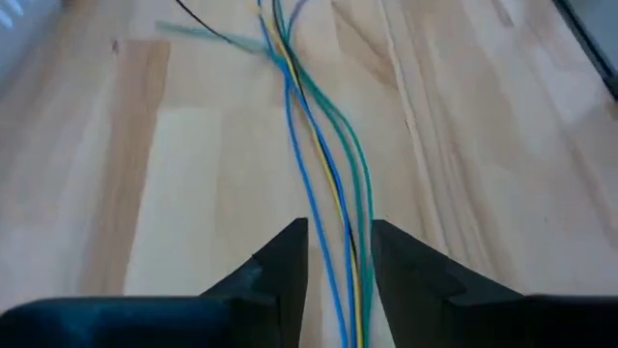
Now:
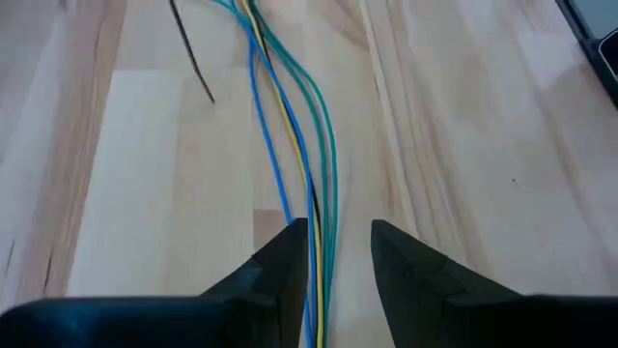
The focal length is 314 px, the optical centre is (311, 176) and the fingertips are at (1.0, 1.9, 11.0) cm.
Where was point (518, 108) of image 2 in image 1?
[545, 145]
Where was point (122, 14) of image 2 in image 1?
[168, 54]
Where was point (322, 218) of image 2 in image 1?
[357, 249]
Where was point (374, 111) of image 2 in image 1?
[406, 149]
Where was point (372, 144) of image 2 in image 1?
[404, 181]
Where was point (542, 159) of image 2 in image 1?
[573, 197]
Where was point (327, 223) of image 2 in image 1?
[364, 255]
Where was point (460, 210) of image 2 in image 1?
[492, 243]
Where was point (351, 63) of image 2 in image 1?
[382, 102]
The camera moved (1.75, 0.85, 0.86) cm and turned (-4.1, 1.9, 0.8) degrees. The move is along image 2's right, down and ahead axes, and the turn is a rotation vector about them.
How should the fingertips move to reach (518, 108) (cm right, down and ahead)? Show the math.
Match in image 1: (545, 145)
Lens distortion: small, but the shift is too small to rely on once the turn is undone
Depth ≈ 25.6 cm
Right of the camera = (x - centre x) * depth / focal length = (518 - 311) * 25.6 / 314 = 16.9 cm
Down from the camera = (y - centre y) * depth / focal length = (108 - 176) * 25.6 / 314 = -5.5 cm
Offset = (right, down, depth) - fingertips = (16.9, -5.5, 25.6) - (1.0, 1.9, 11.0) = (15.9, -7.4, 14.6) cm
Between the fingers? no
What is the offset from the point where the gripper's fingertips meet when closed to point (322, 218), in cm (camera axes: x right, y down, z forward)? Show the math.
Match in image 1: (357, 249)
Lens distortion: small
Corrected for the turn = (357, 249) rotated by (4.1, -1.9, -0.8) degrees = (347, 225)
Shift in x = 347 - 322 = 25 px
Pixels from centre = 347 - 311 = 36 px
Depth = (focal length * move right - pixels from centre * move ahead) / shift = (314 * 1.75 - 36 * 0.86) / 25 = (549.5 - 30.96) / 25 = 518.54 / 25 = 20.7 cm
Right of the camera = (x - centre x) * depth / focal length = (322 - 311) * 20.7 / 314 = 0.7 cm
Down from the camera = (y - centre y) * depth / focal length = (218 - 176) * 20.7 / 314 = 2.8 cm
Offset = (right, down, depth) - fingertips = (0.7, 2.8, 20.7) - (1.0, 1.9, 11.0) = (-0.3, 0.9, 9.7) cm
Between the fingers? no
